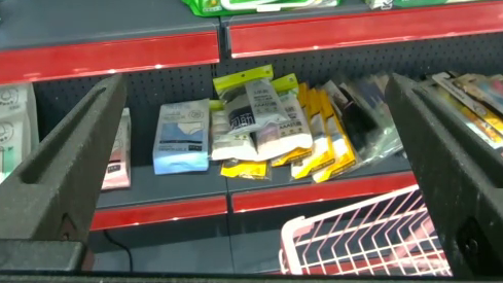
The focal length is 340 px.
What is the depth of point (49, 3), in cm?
45.9
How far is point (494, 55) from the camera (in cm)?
87.6
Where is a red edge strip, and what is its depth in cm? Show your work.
Position in the image: (470, 19)
Edge pixels: (393, 10), (396, 42)
Size in pixels = sqrt((396 - 393)^2 + (42 - 10)^2) = 32 px
Actual size ≈ 4.1 cm
Depth = focal length * actual size / size in pixels = 340 * 4.1 / 32 = 43.6 cm
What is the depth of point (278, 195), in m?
0.707
